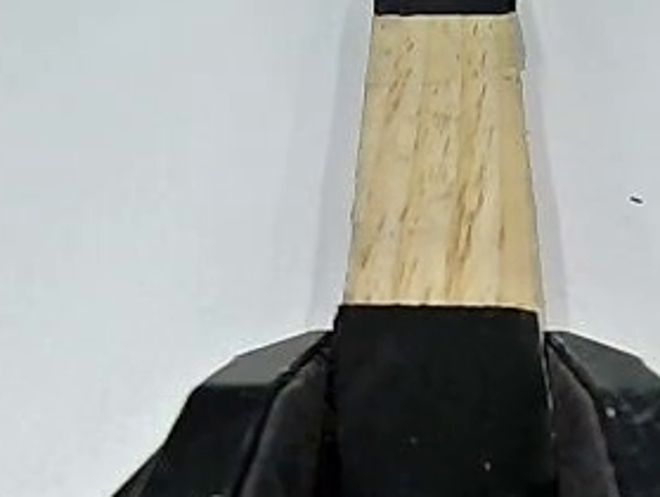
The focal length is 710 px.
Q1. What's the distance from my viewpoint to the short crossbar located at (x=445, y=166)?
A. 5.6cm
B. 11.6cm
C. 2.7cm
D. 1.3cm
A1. B

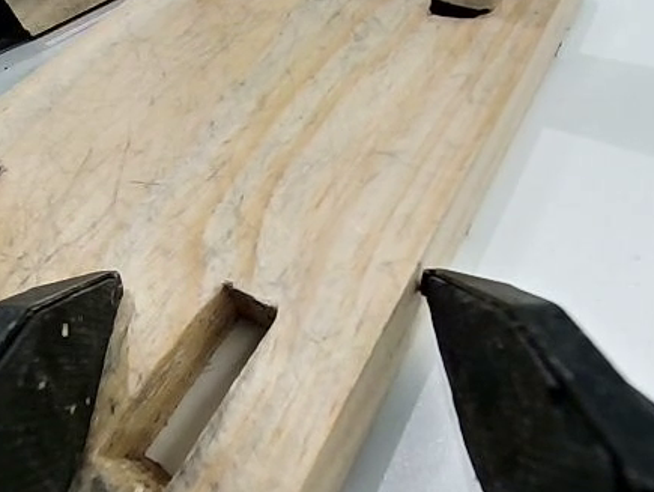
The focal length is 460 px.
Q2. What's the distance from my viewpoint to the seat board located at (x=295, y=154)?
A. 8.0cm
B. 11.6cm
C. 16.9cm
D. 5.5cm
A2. B

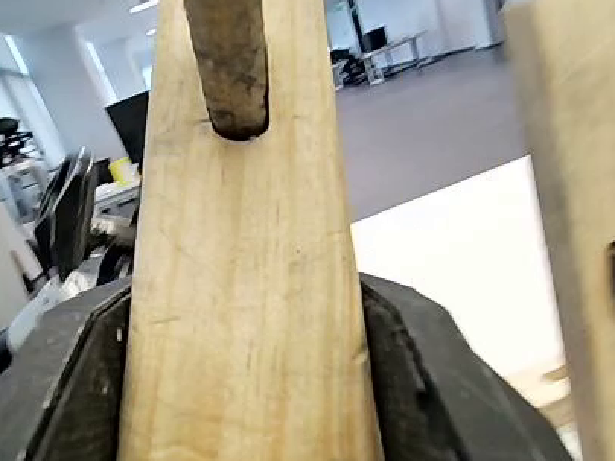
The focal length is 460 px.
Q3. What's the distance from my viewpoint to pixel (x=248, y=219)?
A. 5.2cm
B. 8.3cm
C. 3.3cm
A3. B

